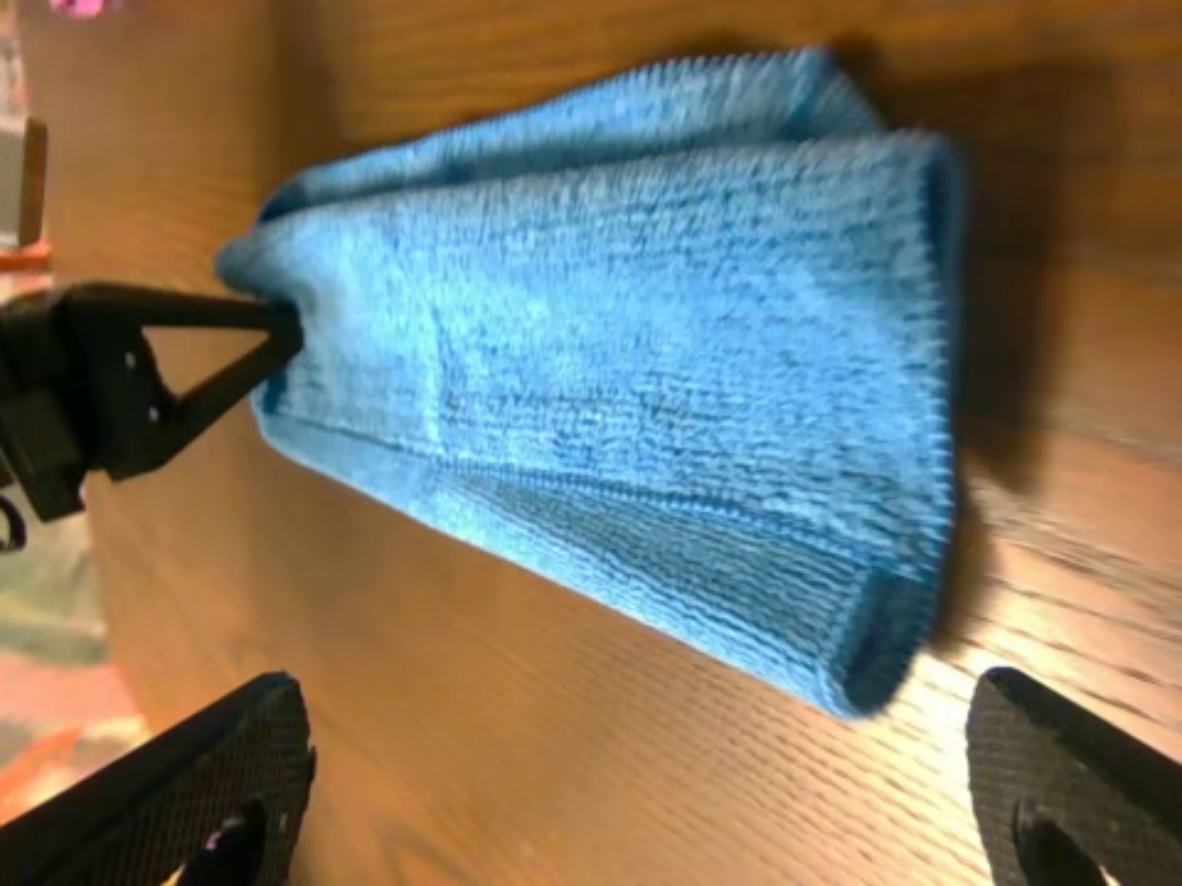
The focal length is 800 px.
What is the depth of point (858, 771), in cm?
16.1
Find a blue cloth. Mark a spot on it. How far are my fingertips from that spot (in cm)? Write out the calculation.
Where the fingertips would meet: at (626, 733), depth ≈ 9.5 cm
Blue cloth: at (616, 284), depth ≈ 16.7 cm
Ahead = object depth − fingertip depth = 16.7 − 9.5 = 7.2 cm
Right of the fingertips ≈ -0.2 cm
Down from the fingertips ≈ -6.7 cm
Total distance = √(ahead² + right² + down²) = √(7.2² + (-0.2)² + (-6.7)²) = 9.8 cm
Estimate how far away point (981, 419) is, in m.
0.132
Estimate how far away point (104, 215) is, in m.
0.580
